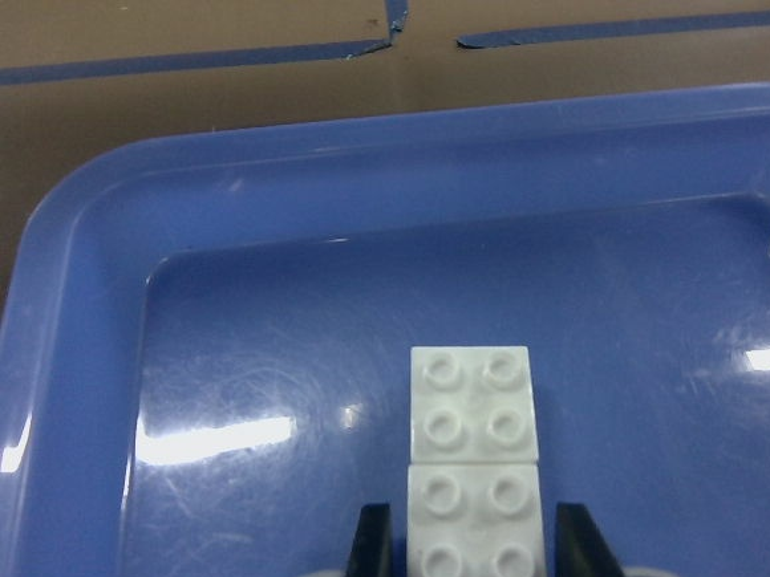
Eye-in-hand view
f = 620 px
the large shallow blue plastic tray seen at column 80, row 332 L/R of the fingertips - Left.
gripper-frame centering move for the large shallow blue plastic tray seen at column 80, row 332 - Left 0.109 metres; up 0.052 metres.
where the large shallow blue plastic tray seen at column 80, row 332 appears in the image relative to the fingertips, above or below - Above.
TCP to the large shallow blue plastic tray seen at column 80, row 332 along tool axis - 0.018 metres.
